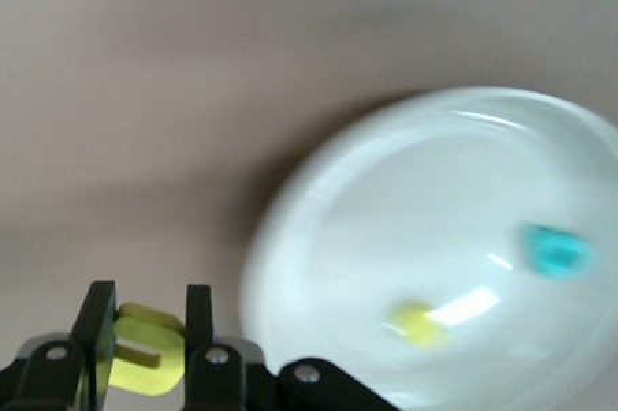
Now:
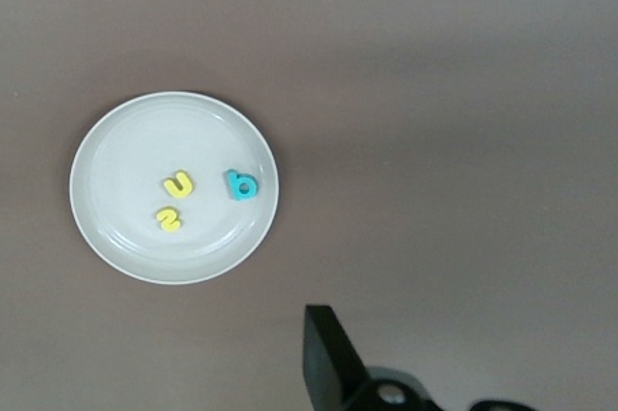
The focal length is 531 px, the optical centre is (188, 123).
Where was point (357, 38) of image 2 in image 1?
out of view
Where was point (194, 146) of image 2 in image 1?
[472, 190]
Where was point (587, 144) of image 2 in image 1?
out of view
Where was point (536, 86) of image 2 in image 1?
out of view
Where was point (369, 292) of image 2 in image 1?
out of view
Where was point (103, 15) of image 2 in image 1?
out of view
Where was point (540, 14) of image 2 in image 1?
out of view
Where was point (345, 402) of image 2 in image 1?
on the gripper
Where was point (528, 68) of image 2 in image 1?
out of view
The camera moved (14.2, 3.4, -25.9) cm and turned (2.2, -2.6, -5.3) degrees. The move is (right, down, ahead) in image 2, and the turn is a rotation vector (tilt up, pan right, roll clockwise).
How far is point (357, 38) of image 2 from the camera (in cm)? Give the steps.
Same point in image 1: out of view, so can't triangulate
Depth ≈ 48.8 cm
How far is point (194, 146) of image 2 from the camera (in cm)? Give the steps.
Same point in image 1: (472, 190)
Lens distortion: small
With the camera's turn undone = (472, 190) rotated by (-2.2, 2.6, 5.3) degrees = (497, 241)
Disparity in x = 497 - 194 = 303 px
Pixels from centre = 497 - 188 = 309 px
Depth = (focal length · move right - pixels from centre · move ahead) / disparity = (531 · 14.2 - 309 · (-25.9)) / 303 = (7540.2 - (-8003.1)) / 303 = 15543.3 / 303 = 51.3 cm
